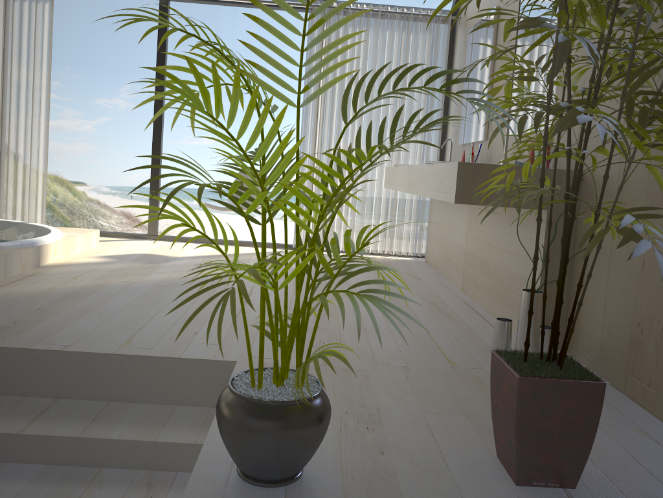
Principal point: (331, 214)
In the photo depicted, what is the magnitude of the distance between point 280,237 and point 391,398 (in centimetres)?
1361

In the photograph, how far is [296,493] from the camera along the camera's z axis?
1.23m

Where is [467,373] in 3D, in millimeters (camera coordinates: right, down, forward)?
(495, 578, 2082)

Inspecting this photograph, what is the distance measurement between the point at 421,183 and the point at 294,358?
56.2 inches

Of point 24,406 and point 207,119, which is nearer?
point 207,119

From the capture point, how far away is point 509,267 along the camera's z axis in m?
2.82

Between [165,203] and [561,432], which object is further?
[561,432]

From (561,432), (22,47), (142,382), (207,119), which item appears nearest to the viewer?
(207,119)

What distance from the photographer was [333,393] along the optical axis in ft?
5.90

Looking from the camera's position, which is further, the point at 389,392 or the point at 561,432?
the point at 389,392

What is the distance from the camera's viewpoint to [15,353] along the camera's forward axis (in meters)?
2.00

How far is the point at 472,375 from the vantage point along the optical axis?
207cm

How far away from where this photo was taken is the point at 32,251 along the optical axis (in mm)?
3356

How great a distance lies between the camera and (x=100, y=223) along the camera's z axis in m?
14.2

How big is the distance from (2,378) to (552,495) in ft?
5.89

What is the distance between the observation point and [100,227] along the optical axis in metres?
14.2

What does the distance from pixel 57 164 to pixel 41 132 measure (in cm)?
969

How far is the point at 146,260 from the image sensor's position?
3.94 m

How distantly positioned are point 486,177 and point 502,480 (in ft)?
4.39

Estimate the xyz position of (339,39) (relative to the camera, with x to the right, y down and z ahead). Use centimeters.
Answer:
(2, -36, 118)

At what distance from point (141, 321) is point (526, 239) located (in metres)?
1.75

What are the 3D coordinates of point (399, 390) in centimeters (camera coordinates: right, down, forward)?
(22, 57, 187)

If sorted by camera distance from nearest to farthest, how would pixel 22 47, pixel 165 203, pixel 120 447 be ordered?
pixel 165 203 < pixel 120 447 < pixel 22 47
